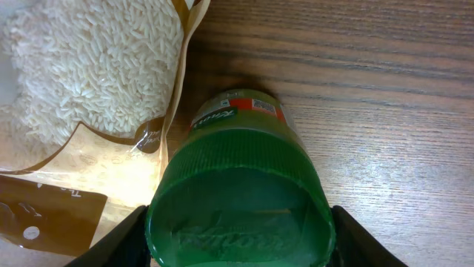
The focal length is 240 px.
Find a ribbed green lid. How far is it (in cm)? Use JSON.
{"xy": [239, 211], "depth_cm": 8.0}
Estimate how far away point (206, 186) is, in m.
0.075
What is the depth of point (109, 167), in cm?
13.1
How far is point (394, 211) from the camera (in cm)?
17.8
